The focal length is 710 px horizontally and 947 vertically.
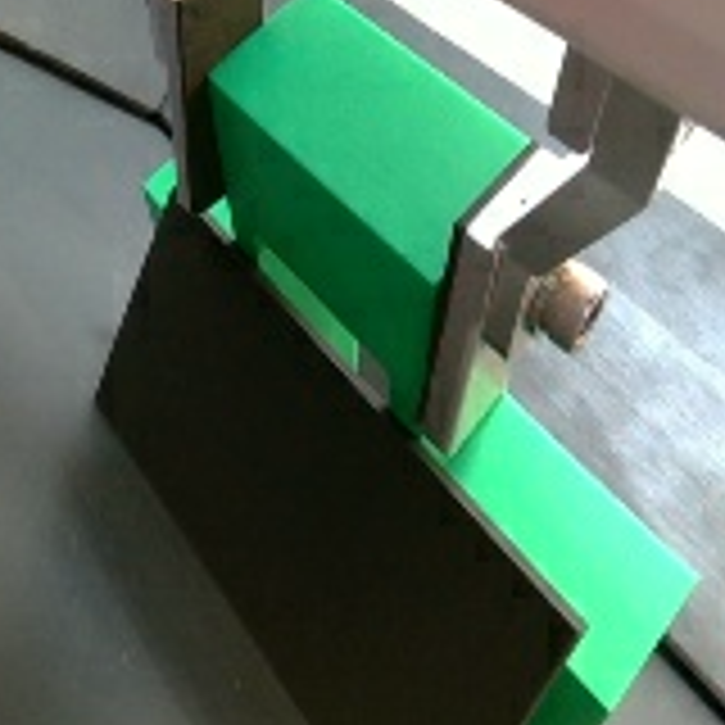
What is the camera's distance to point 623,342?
0.404 meters

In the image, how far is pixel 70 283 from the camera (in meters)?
0.227

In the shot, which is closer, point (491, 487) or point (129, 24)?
point (491, 487)

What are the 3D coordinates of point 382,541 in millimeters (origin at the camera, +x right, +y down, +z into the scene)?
(4, 26, 139)

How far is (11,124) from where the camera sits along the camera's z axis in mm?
309

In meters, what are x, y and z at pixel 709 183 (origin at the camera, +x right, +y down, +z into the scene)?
(0.258, -0.099, 0.568)

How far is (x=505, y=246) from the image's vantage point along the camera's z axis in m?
0.106

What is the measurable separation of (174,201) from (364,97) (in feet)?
0.188

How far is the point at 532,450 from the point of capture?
175 mm

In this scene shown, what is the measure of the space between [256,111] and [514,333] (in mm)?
62

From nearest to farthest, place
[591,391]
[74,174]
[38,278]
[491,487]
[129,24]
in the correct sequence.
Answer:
[491,487] < [38,278] < [74,174] < [591,391] < [129,24]

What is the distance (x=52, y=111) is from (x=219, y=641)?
296 millimetres

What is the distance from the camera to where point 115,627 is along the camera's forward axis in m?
0.129

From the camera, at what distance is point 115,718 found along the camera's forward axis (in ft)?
0.373

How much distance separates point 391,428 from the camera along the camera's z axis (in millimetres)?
140

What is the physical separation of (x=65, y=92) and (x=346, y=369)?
341 mm

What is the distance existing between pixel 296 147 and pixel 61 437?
78mm

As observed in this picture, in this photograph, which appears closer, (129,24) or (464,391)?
(464,391)

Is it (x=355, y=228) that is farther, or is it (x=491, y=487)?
(x=491, y=487)

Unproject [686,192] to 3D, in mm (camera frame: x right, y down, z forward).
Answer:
(240, -94, 565)

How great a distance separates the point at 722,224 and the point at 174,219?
49.5 cm

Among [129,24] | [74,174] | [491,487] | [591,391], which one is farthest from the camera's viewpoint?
[129,24]

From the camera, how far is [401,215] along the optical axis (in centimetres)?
12.6
